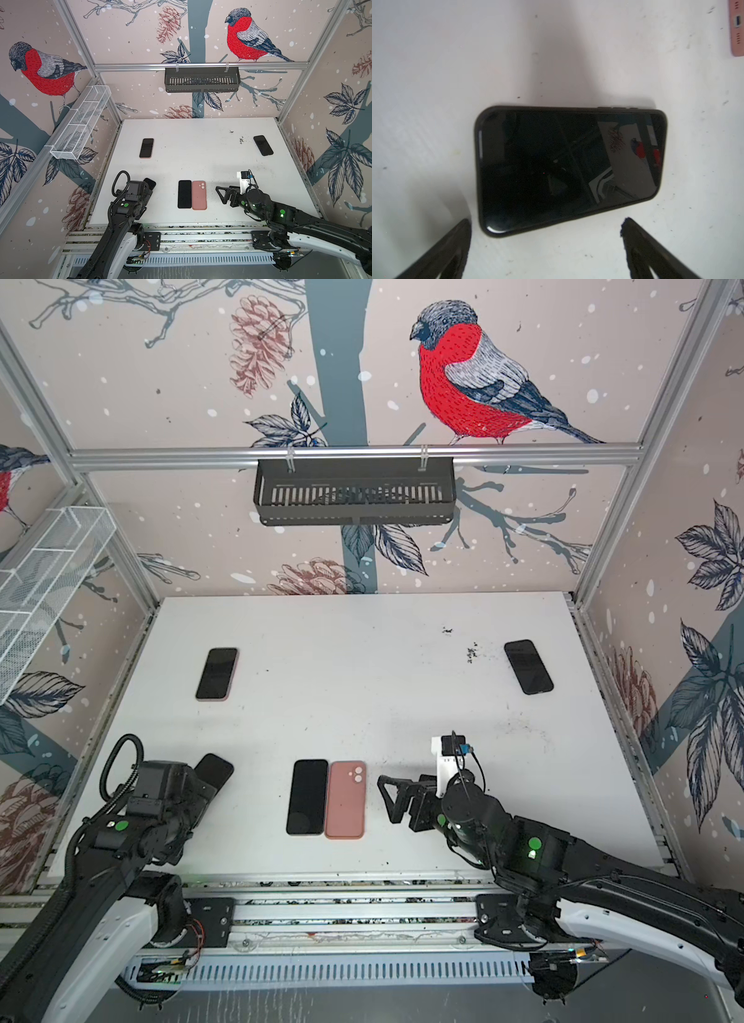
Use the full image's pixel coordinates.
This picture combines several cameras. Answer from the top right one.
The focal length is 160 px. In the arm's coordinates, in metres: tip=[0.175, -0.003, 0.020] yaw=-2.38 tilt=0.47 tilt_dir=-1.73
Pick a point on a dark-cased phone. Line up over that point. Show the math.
Dark-cased phone: at (564, 164)
Spot straight below the gripper: (539, 218)
Error right in the image ≈ 0.018 m
Error up in the image ≈ 0.032 m
Image right, in the arm's axes = (cos(yaw), sin(yaw)) = (cos(-2.38), sin(-2.38)) = (-0.724, -0.690)
Image up, in the arm's axes = (-sin(yaw), cos(yaw)) = (0.690, -0.724)
Move = error right × image right + error up × image up = 0.018 × (-0.724, -0.690) + 0.032 × (0.690, -0.724) = (0.009, -0.036) m
Target = tip + move = (0.175, -0.003) + (0.009, -0.036) = (0.184, -0.039) m
Distance to move = √(0.009² + (-0.036)²) = 0.037 m
Lined up already (within 0.02 m)? 0.037 ≥ 0.02, so no
